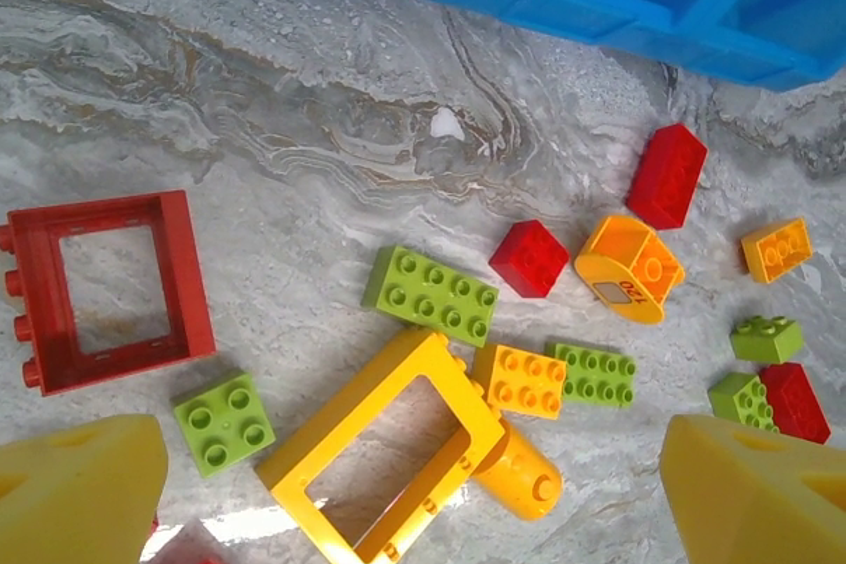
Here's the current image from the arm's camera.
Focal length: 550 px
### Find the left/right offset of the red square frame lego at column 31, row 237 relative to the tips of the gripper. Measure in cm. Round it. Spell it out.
fourteen centimetres left

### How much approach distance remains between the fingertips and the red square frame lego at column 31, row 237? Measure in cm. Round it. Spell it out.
eleven centimetres

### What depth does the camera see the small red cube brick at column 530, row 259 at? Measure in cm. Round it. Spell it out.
thirty centimetres

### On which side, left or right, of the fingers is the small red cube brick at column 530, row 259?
right

